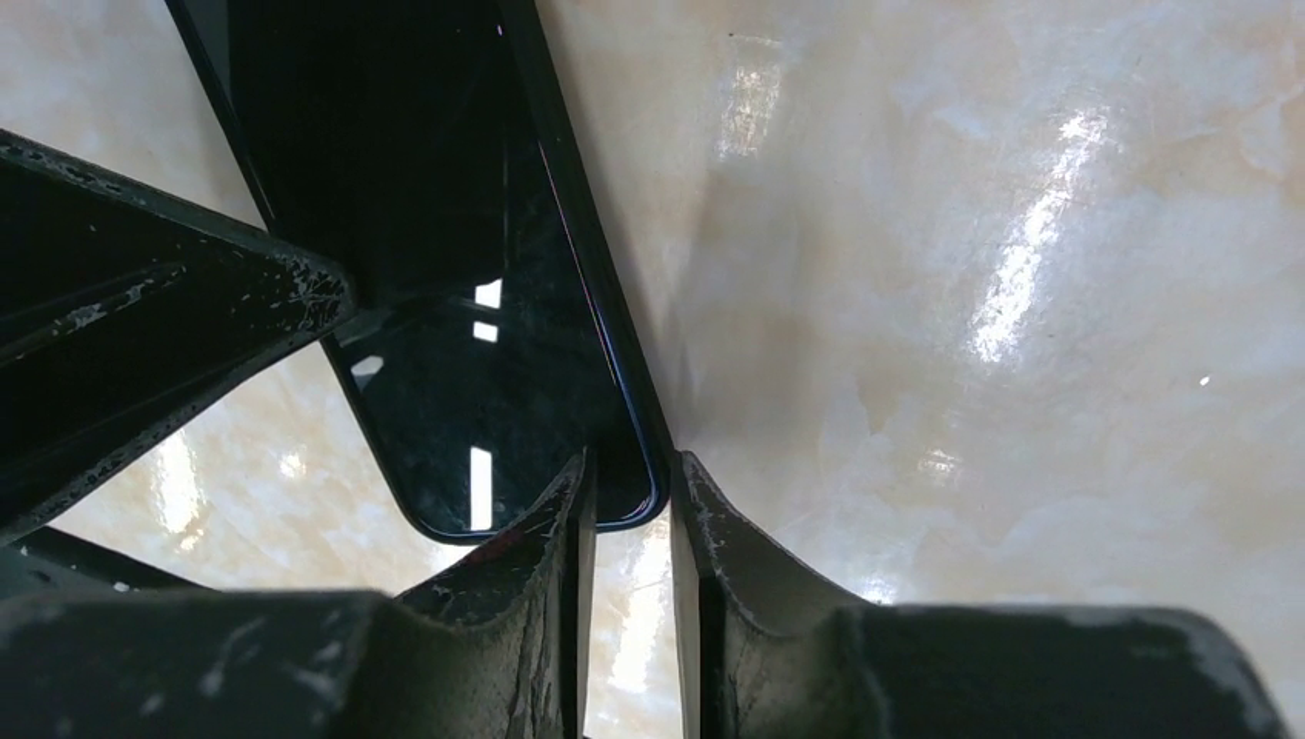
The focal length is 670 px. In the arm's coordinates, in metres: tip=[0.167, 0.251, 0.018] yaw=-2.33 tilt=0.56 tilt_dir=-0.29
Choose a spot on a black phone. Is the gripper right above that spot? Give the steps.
Black phone: pixel (387, 100)
Spot straight below the gripper: (635, 465)
Error right in the image ≈ -0.051 m
Error up in the image ≈ 0.076 m
Image right, in the arm's axes = (cos(yaw), sin(yaw)) = (cos(-2.33), sin(-2.33)) = (-0.688, -0.725)
Image up, in the arm's axes = (-sin(yaw), cos(yaw)) = (0.725, -0.688)
Move = error right × image right + error up × image up = -0.051 × (-0.688, -0.725) + 0.076 × (0.725, -0.688) = (0.090, -0.015) m
New position = tip + move = (0.167, 0.251) + (0.090, -0.015) = (0.257, 0.236) m
Distance to move = √(0.090² + (-0.015)²) = 0.091 m
Lined up (within 0.02 m)? 0.091 ≥ 0.02, so no
